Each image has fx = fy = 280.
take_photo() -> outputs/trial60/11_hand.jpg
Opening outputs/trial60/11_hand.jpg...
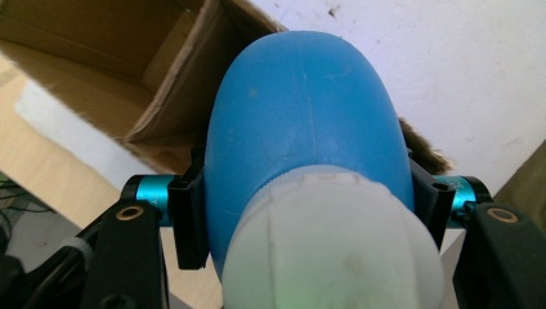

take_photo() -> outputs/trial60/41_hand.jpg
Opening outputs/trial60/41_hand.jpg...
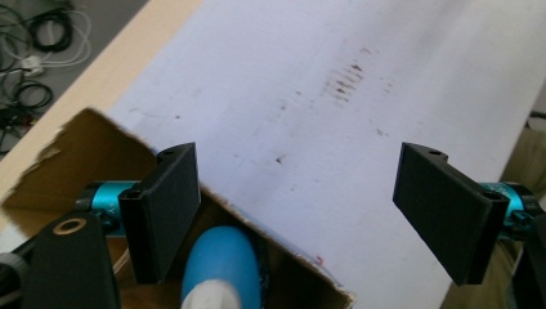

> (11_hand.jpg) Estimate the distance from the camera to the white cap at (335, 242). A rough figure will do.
Approx. 5 cm
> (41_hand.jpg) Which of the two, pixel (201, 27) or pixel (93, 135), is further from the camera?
Pixel (201, 27)
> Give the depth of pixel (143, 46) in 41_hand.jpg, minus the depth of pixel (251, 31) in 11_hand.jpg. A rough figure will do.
27 cm
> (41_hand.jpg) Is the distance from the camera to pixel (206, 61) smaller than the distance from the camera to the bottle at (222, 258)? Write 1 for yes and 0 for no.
0
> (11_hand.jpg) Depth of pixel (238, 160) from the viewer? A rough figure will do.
Approx. 8 cm
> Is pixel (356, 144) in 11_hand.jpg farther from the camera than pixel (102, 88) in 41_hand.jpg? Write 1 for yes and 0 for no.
0
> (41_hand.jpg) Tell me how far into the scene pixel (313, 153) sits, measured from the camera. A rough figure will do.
Approx. 38 cm
